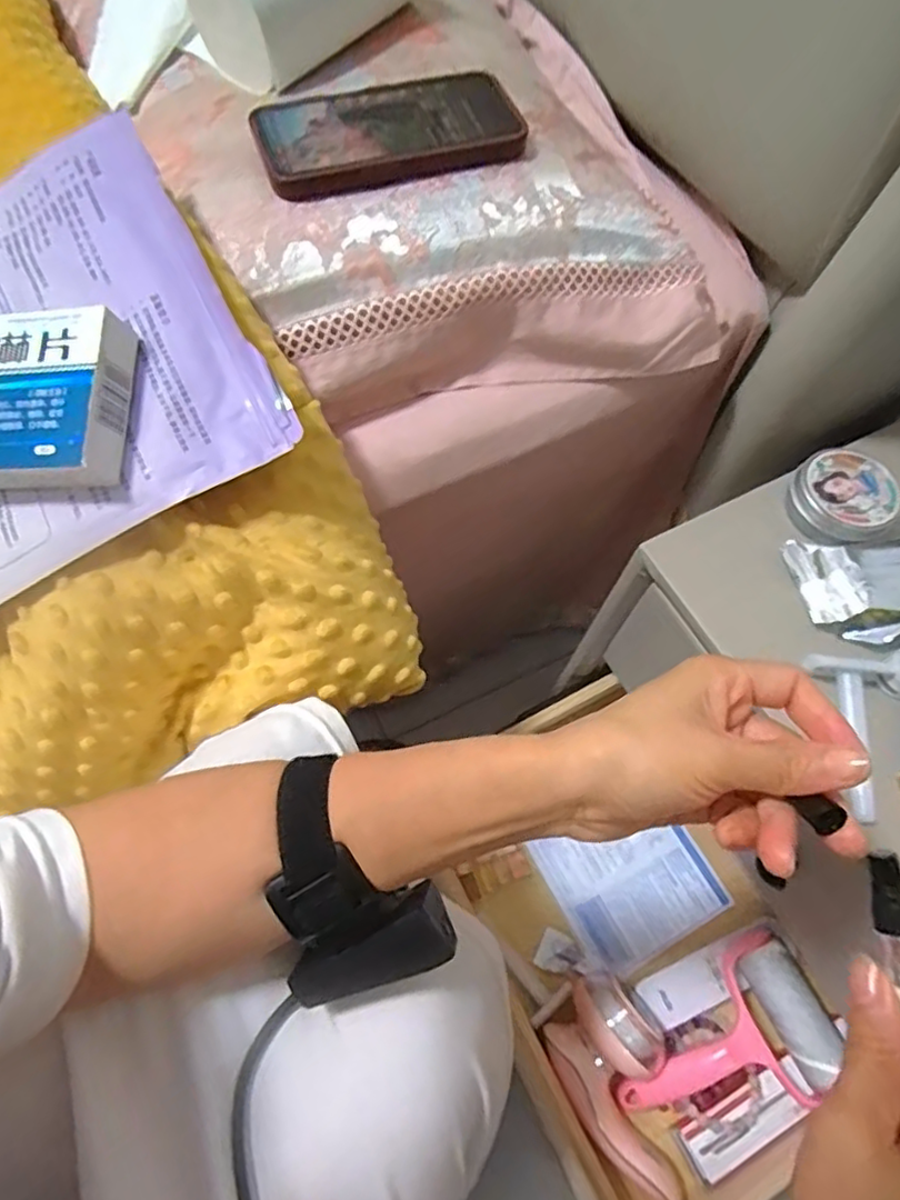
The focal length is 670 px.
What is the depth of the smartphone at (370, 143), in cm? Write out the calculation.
Edge pixels: (260, 157), (519, 110)
Real size across the view ≈ 16.8 cm
Size in the image = sqrt((519 - 260)^2 + (157 - 110)^2) = 263 px
Depth = focal length * real size / size in the image = 670 * 16.8 / 263 = 42.8 cm
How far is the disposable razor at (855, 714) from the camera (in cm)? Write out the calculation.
Edge pixels: (860, 657), (863, 825)
Real size across the view ≈ 10.2 cm
Size in the image = sqrt((863 - 860)^2 + (825 - 657)^2) = 168 px
Depth = focal length * real size / size in the image = 670 * 10.2 / 168 = 40.7 cm
